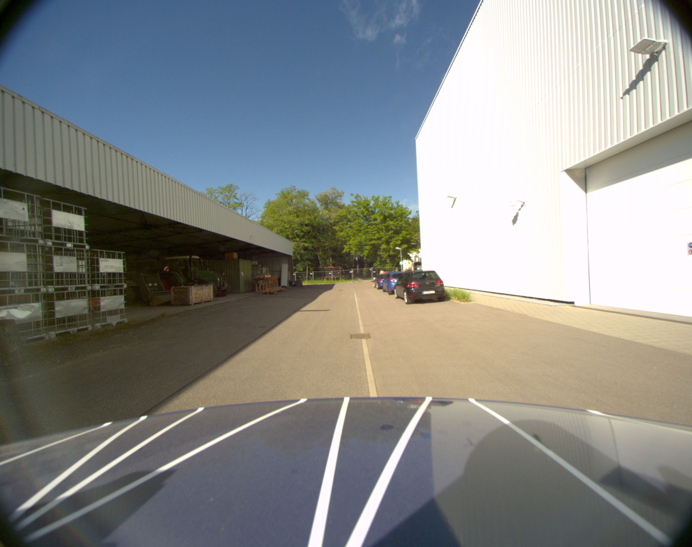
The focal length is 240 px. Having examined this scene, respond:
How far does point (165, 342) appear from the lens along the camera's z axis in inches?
245

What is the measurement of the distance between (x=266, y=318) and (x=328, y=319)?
2359mm

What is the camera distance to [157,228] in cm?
1563

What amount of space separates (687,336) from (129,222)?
73.6 feet

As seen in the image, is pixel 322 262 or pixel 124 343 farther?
pixel 322 262

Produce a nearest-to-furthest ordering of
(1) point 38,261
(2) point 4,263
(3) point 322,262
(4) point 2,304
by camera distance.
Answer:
(2) point 4,263, (1) point 38,261, (4) point 2,304, (3) point 322,262

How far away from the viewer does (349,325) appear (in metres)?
8.12

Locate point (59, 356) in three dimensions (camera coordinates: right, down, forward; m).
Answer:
(-6.13, 1.71, 5.17)

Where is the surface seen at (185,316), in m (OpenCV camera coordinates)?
(-6.60, 1.65, 9.90)

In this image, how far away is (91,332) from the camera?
270 inches

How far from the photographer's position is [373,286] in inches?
1013

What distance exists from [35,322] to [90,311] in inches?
48.8

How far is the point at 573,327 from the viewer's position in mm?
6001

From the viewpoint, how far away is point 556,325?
6221 millimetres

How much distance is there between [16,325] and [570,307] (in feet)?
48.1

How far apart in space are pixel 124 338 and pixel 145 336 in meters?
0.51

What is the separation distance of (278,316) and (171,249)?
2038 centimetres

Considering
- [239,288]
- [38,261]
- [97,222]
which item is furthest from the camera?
[239,288]

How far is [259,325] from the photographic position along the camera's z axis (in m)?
8.01

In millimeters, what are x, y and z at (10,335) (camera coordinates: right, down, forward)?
(-6310, 1103, 4552)

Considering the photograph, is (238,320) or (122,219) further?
(122,219)

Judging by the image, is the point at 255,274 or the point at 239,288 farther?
the point at 255,274

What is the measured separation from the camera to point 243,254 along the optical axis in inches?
1216
